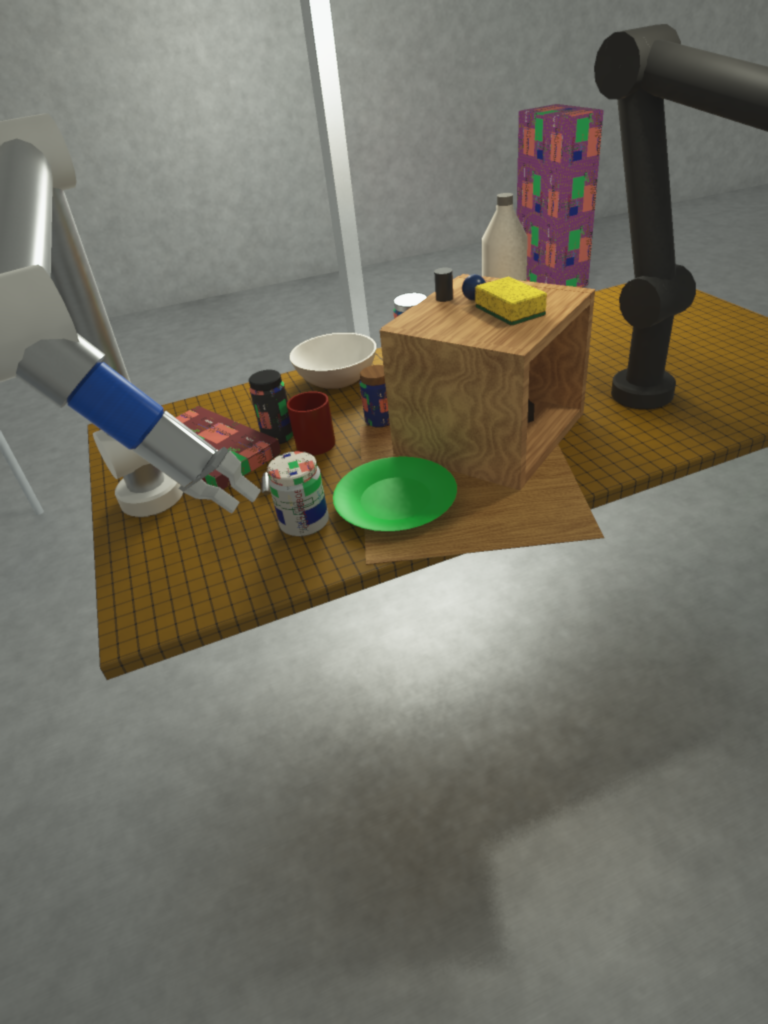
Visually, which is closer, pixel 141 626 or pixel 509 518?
pixel 141 626

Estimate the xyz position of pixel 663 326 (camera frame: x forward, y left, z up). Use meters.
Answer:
(1.093, -0.467, 0.310)

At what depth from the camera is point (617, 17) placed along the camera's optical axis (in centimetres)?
374.4

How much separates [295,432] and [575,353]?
0.496 meters

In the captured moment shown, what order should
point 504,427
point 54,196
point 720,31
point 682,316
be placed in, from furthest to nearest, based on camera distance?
point 720,31 → point 682,316 → point 504,427 → point 54,196

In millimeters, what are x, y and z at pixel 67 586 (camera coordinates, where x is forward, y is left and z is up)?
(1985, 960, -226)

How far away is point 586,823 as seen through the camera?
127.2 centimetres

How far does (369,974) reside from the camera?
111.1 cm

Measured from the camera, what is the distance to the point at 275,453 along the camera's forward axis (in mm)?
1169

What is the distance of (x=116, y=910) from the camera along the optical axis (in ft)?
4.051

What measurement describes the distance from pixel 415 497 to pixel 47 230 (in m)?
0.594

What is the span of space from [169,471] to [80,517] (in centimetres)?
186.6

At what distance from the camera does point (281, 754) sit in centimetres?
145.9

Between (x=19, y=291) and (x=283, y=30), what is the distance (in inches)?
142.08

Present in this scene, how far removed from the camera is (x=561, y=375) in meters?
1.139

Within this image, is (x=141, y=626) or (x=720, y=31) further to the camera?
(x=720, y=31)

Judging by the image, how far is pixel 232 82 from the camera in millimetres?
3380
